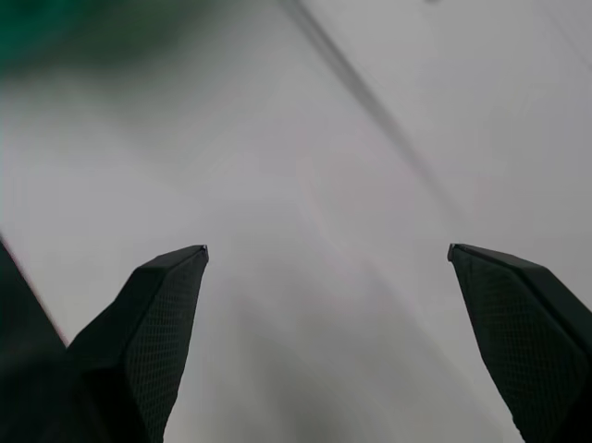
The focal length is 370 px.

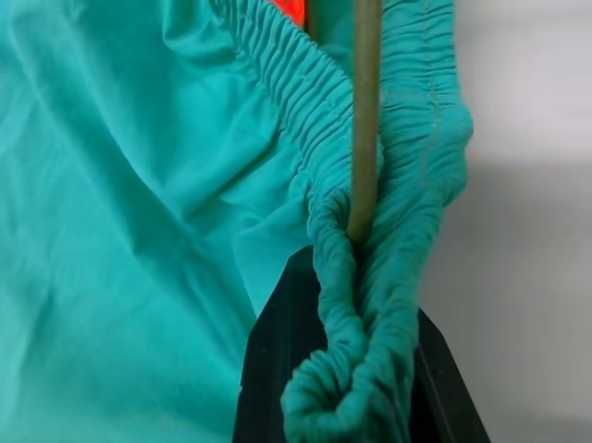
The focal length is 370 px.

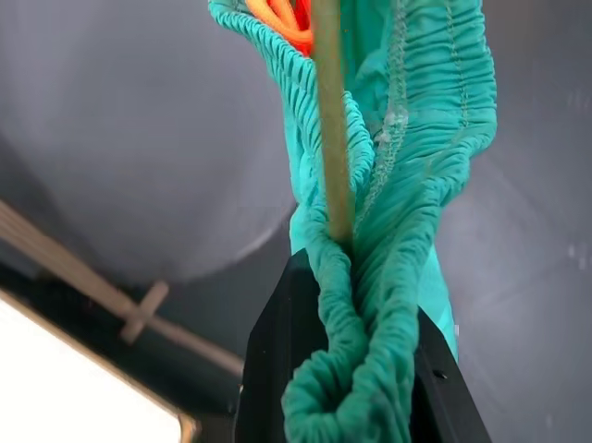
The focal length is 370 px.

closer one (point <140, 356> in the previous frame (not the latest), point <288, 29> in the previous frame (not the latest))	Point <288, 29> in the previous frame (not the latest).
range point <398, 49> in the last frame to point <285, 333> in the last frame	0.09 m.
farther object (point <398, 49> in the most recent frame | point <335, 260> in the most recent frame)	Point <398, 49> in the most recent frame.
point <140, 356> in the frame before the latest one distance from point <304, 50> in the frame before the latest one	0.11 m.
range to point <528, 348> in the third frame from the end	0.07 m.
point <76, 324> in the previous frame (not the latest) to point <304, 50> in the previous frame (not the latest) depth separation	0.05 m.
